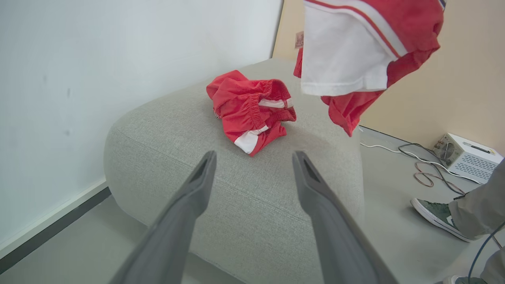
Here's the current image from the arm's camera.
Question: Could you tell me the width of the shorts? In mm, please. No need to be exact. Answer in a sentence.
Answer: To fit around the shorts, the fingers should spread 147 mm.

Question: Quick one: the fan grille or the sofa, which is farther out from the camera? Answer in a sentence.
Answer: Checking the sofa against the fan grille, the farther from the camera turns out to be the fan grille.

